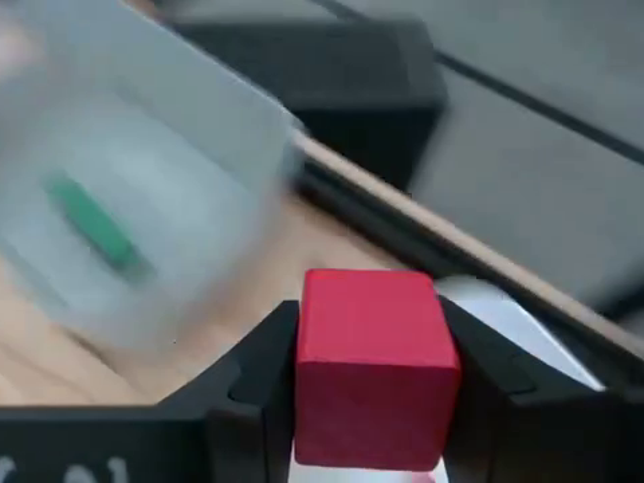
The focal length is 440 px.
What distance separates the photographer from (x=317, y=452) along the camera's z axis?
81mm

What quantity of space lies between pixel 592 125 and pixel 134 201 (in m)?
1.570

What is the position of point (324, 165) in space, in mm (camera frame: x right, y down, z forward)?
(1, -50, 286)

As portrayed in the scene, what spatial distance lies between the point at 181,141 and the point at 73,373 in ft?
0.540

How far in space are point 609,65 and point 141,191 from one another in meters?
1.899

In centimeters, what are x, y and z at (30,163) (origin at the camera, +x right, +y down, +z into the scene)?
(-19.4, -5.2, 27.8)

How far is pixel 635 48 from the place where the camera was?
1692 mm

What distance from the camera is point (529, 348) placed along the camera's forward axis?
16.6 centimetres

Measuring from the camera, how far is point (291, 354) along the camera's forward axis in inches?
3.10

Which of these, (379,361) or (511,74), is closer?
(379,361)

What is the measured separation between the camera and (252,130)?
0.238 meters

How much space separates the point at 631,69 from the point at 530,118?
581 millimetres

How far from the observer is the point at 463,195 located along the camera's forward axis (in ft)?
3.916

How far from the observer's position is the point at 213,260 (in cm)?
25.7

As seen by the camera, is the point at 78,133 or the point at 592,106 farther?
the point at 592,106

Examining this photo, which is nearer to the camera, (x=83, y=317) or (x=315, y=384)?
(x=315, y=384)

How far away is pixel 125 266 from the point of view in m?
0.244

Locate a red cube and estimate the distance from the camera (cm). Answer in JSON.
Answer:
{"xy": [376, 365], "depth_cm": 7.4}
